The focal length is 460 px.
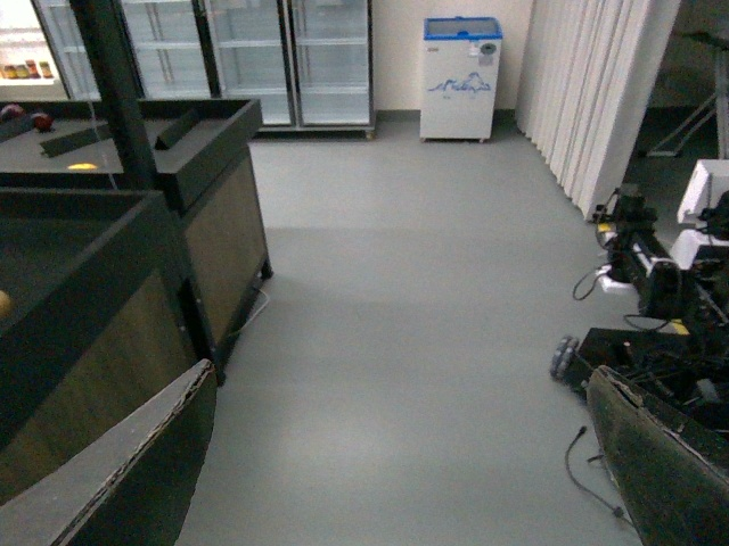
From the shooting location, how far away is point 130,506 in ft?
0.227

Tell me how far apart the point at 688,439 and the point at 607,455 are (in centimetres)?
2.1

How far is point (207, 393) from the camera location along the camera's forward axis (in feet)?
0.308

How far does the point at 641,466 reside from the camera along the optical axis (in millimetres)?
83

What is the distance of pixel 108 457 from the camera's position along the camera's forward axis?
69 mm

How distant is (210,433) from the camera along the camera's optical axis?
96mm

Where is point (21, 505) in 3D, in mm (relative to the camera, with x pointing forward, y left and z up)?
(61, 47, -31)

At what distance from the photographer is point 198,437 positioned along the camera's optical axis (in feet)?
0.291

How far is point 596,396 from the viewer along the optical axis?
0.097 meters

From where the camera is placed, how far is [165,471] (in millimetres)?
78

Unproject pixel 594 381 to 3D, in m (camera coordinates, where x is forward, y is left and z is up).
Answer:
(0.100, -0.051, -0.023)

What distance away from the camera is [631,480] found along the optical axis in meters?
0.086

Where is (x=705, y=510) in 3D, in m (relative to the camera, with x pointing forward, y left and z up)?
(0.070, -0.053, -0.036)
